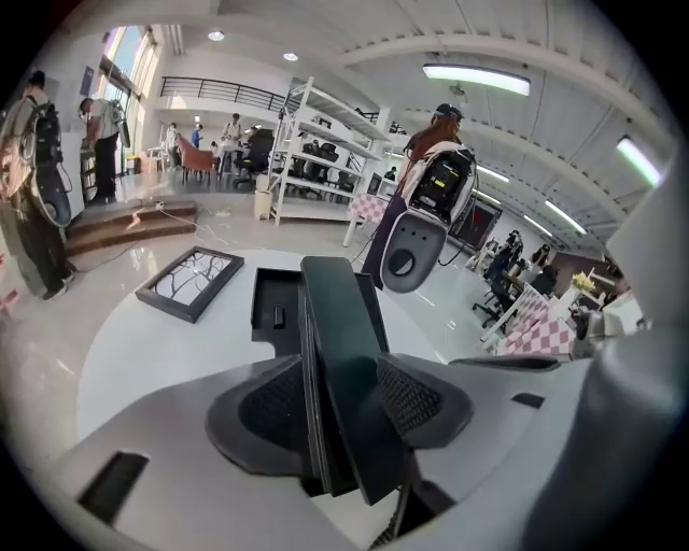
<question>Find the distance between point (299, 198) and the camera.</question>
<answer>292.8 cm</answer>
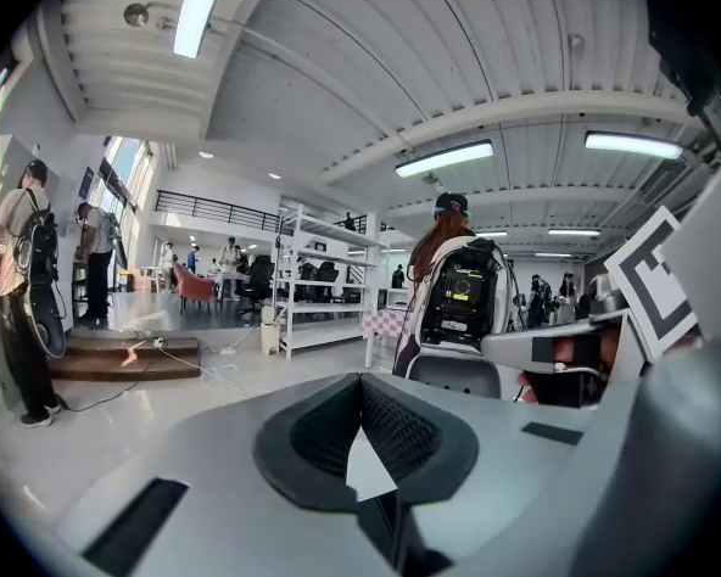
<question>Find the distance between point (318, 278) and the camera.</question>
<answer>316.2 cm</answer>
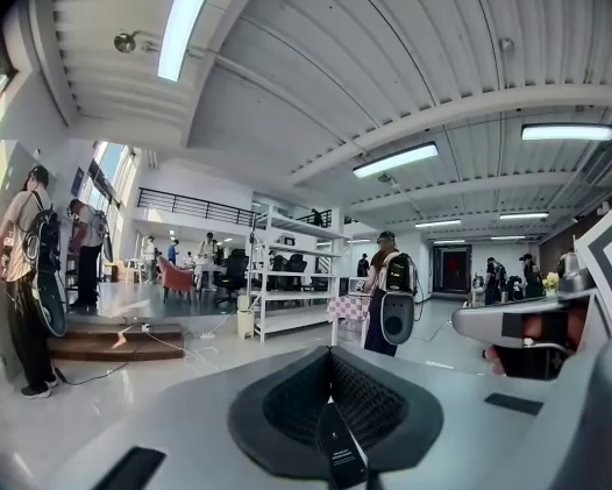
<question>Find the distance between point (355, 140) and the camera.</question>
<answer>209.2 cm</answer>
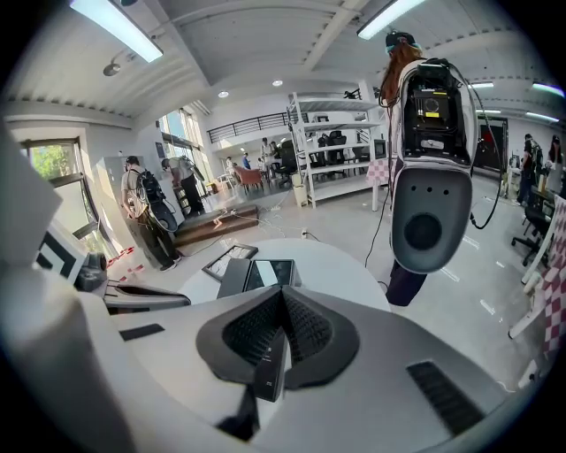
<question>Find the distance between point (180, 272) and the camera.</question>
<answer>142.1 cm</answer>
